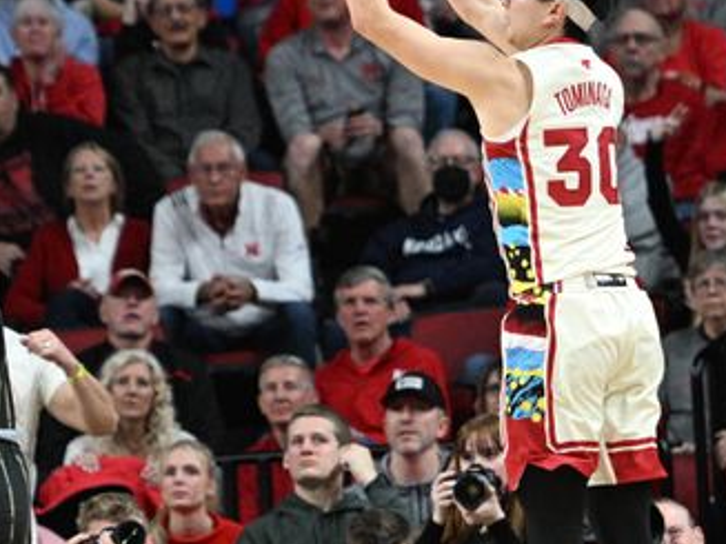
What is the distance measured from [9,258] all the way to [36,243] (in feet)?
0.46

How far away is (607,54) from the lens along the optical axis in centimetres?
2314

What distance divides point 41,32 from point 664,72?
3092 millimetres

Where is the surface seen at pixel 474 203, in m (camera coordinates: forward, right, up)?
(21.77, 0.51, 0.32)

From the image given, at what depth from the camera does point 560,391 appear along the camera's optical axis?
13.1 m

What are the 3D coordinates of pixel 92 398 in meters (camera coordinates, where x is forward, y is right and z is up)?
(13.94, -0.80, -0.37)

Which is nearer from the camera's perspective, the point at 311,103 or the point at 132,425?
the point at 132,425

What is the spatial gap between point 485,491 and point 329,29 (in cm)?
828

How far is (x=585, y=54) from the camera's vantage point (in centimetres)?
1337

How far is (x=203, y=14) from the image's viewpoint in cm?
2346

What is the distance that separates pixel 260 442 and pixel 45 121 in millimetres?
2690

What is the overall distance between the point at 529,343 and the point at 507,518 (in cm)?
386

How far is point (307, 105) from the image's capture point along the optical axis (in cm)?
2320

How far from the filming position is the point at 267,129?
2376 cm

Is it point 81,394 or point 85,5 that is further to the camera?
point 85,5

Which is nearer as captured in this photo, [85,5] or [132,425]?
[132,425]

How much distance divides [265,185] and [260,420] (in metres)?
1.70

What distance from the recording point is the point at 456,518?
54.7ft

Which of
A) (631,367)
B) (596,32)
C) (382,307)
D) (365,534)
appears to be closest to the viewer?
(631,367)

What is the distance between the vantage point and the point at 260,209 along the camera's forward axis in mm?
21371

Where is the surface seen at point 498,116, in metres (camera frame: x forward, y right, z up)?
(13.18, 0.38, 0.43)

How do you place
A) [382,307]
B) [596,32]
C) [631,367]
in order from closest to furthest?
[631,367] < [382,307] < [596,32]

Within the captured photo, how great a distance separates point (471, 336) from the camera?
69.6ft
